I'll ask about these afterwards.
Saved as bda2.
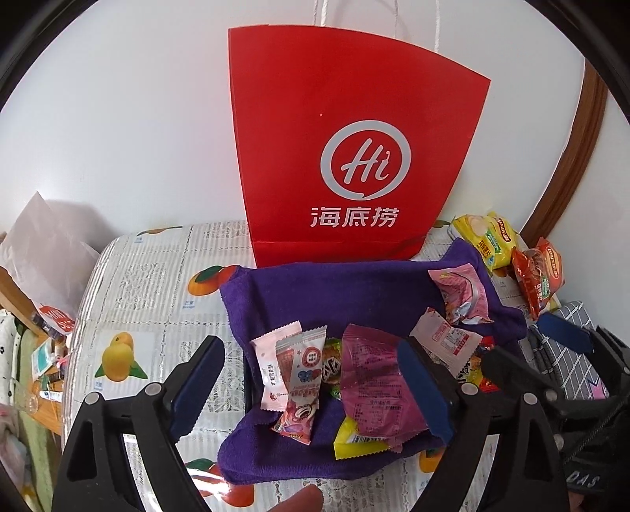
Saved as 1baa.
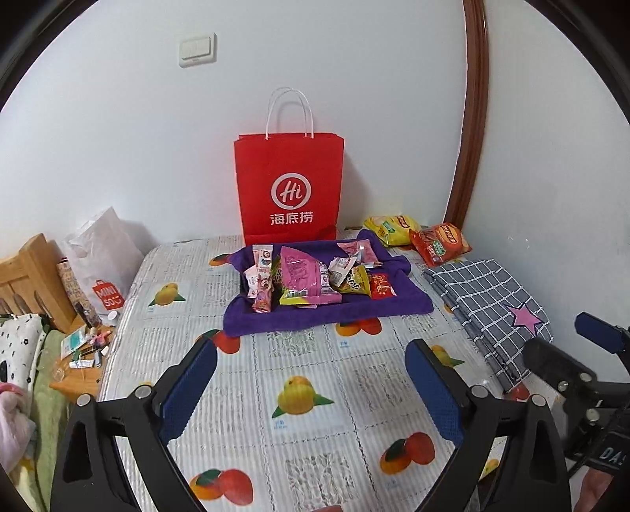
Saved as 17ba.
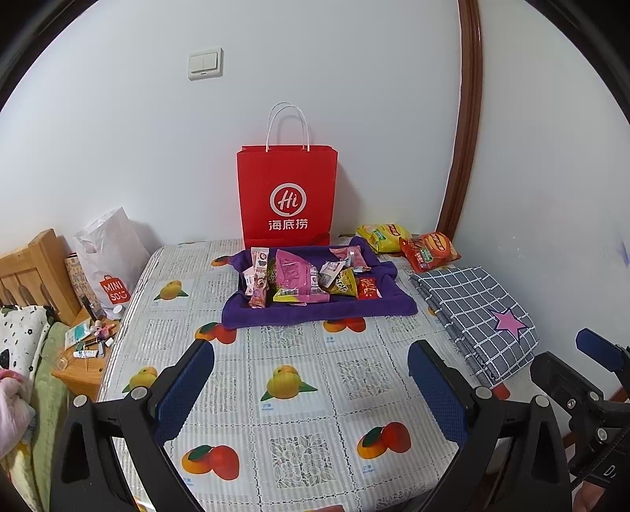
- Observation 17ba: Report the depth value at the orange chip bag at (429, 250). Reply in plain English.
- 61.5 cm, roughly.
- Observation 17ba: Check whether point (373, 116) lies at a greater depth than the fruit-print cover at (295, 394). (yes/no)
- yes
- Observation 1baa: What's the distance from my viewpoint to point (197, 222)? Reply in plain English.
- Its depth is about 60.4 cm.
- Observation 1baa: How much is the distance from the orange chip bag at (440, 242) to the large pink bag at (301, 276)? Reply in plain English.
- The distance is about 40.0 cm.
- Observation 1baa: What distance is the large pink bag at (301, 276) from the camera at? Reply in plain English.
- Roughly 41.3 cm.
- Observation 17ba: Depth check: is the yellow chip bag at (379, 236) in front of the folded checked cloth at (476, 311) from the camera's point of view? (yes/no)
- no
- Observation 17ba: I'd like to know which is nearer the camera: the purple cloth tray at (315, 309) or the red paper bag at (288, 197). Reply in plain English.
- The purple cloth tray is nearer.
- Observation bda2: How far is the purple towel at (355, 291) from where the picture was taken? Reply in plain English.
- Its depth is about 28.3 cm.
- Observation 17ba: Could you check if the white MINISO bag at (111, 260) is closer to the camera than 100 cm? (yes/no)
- yes
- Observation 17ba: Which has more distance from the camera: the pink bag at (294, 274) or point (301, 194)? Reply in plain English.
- Point (301, 194) is more distant.
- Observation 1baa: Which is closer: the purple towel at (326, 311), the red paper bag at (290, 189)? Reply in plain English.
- the purple towel
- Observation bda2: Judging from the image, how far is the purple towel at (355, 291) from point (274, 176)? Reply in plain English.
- I get 15.9 cm.
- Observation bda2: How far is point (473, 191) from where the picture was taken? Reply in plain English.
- 37.3 cm, roughly.
